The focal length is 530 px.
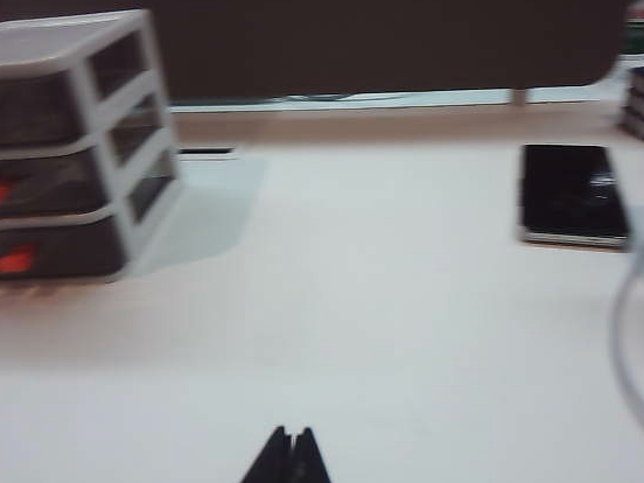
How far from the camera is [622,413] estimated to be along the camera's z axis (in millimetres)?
251

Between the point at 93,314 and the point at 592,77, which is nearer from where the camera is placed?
the point at 93,314

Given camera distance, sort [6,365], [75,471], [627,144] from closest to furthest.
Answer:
[75,471], [6,365], [627,144]

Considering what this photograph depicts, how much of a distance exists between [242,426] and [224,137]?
0.419 metres

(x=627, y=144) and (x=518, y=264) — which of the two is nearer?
(x=518, y=264)

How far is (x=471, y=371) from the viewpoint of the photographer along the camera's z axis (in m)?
0.284

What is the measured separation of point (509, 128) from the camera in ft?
1.850

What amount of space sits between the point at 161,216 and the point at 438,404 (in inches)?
11.63

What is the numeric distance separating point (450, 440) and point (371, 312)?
0.334ft

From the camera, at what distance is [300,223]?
437mm

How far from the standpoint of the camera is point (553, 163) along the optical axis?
18.09 inches

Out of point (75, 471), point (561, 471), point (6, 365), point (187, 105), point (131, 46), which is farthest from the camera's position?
point (187, 105)

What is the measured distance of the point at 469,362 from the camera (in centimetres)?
29.0

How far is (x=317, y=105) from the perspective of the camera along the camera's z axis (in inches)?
27.05

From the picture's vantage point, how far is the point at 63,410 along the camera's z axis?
0.292m

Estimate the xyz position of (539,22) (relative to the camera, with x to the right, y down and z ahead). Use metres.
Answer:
(0.226, -0.227, 0.546)

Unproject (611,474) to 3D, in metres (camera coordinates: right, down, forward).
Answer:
(0.126, 0.101, 0.226)

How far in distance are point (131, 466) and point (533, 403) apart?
198 mm

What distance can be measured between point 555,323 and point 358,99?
0.459 m

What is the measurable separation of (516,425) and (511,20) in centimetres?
44.9

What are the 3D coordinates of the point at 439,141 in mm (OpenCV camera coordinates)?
(123, -105, 554)

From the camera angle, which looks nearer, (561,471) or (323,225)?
(561,471)

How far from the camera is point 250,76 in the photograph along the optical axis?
0.642 metres
